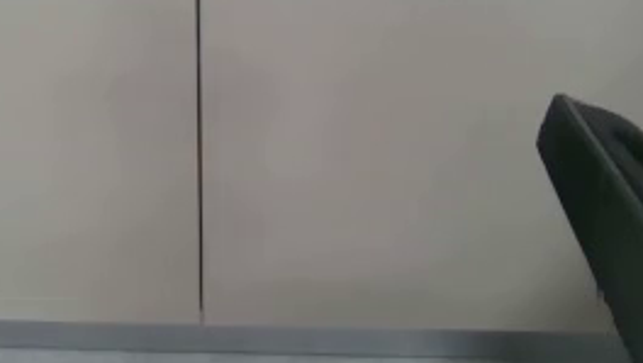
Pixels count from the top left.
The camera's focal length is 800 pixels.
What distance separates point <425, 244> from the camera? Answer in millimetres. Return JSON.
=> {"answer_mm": 697}
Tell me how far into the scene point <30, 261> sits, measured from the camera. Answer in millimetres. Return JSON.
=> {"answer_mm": 671}
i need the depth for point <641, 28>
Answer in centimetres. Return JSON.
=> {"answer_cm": 57.2}
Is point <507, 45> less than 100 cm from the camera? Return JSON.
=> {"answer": true}
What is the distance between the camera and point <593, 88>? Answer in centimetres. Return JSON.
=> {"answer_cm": 60.3}
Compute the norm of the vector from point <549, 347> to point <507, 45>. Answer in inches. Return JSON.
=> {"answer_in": 16.8}
